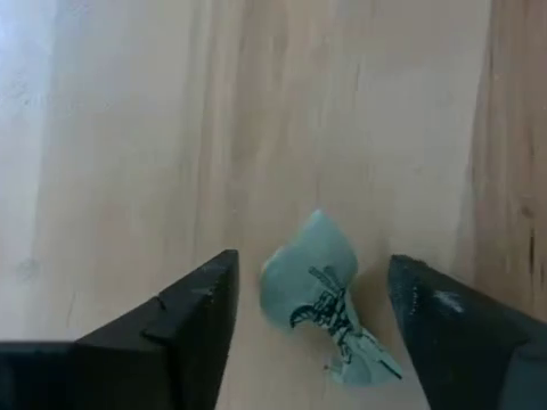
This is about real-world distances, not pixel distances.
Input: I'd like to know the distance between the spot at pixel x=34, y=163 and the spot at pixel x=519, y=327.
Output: about 139 millimeters
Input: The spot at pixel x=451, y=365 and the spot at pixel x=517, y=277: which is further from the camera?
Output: the spot at pixel x=517, y=277
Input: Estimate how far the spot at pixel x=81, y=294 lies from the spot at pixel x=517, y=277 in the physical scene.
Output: about 131 millimeters
